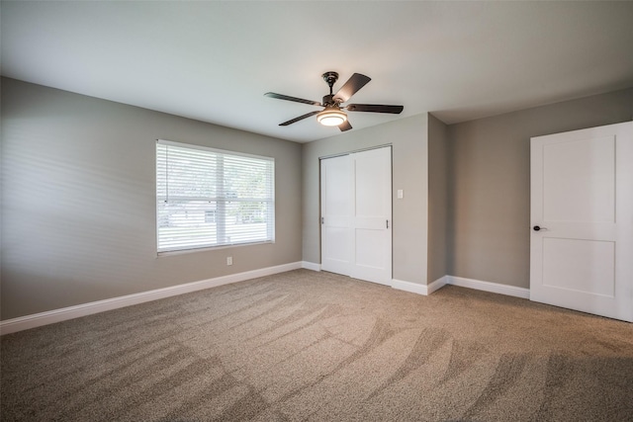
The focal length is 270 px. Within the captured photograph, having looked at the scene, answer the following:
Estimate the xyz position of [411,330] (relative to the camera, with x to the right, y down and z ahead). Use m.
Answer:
(0.92, 1.16, 2.63)

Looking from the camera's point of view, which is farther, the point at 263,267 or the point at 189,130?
the point at 263,267

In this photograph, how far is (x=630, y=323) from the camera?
9.02ft

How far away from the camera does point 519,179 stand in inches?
141

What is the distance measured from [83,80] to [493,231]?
17.0 ft

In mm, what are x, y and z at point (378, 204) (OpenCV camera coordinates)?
(968, -108, 4250)

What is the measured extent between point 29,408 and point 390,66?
3588 millimetres

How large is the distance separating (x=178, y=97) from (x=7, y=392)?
2889mm

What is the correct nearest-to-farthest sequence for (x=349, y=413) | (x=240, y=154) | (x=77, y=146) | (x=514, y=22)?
(x=349, y=413)
(x=514, y=22)
(x=77, y=146)
(x=240, y=154)

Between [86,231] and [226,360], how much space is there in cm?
229

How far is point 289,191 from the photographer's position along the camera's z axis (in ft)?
16.9

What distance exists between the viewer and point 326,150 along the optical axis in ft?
16.1

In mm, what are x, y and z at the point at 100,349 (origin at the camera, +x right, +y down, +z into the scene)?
(-1852, 1187, 2326)

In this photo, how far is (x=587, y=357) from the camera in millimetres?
2137

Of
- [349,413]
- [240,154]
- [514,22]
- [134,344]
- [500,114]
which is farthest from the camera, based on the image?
[240,154]

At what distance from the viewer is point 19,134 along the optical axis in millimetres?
2684

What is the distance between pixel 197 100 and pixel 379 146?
2.60 m

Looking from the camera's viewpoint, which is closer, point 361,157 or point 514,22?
point 514,22

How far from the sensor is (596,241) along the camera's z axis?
117 inches

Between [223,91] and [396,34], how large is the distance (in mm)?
1889

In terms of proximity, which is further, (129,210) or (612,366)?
(129,210)

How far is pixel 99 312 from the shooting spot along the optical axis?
3.10 meters

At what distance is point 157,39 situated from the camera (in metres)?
2.07
